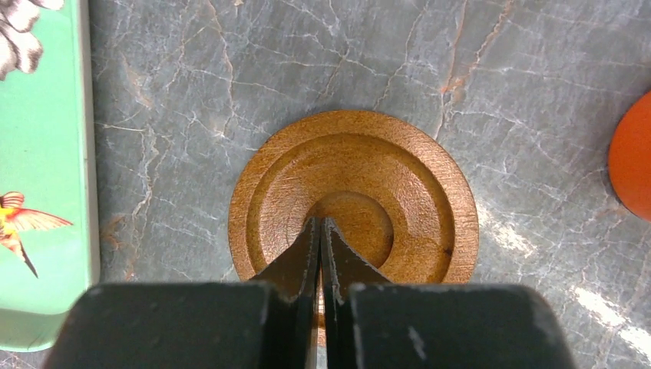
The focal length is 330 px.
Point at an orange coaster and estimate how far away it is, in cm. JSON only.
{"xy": [629, 155], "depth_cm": 12.8}
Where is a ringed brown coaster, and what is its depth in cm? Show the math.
Position in the image: (351, 167)
Edge pixels: (233, 193), (473, 199)
Size in the image = √((473 − 233)² + (199 − 193)²) = 240 px
Actual size ≈ 10.2 cm
Depth = focal length × actual size ÷ size in the image = 330 × 10.2 ÷ 240 = 14.0 cm
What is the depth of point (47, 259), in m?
0.176
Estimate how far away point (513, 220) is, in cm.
14.6
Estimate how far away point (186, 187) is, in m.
0.162
